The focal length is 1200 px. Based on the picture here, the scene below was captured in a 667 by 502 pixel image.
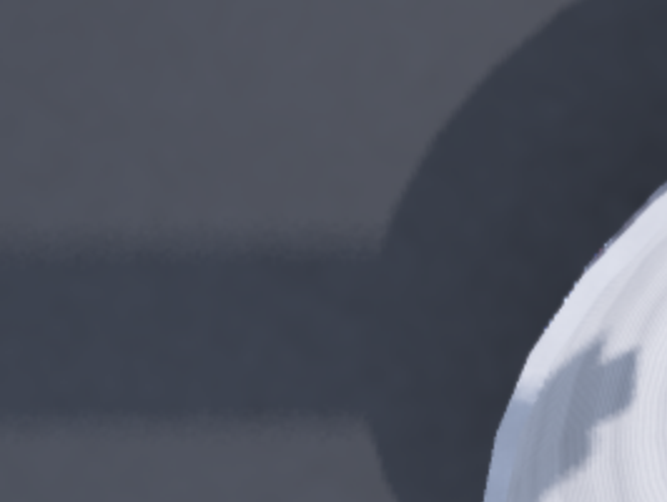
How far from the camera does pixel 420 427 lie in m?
0.201

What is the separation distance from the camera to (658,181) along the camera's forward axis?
176mm

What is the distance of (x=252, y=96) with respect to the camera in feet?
0.585

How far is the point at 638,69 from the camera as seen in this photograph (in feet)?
0.554

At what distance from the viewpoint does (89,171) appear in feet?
0.614

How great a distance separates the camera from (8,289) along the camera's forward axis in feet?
0.651

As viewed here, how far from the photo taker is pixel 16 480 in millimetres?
216

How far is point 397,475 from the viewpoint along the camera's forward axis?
206mm
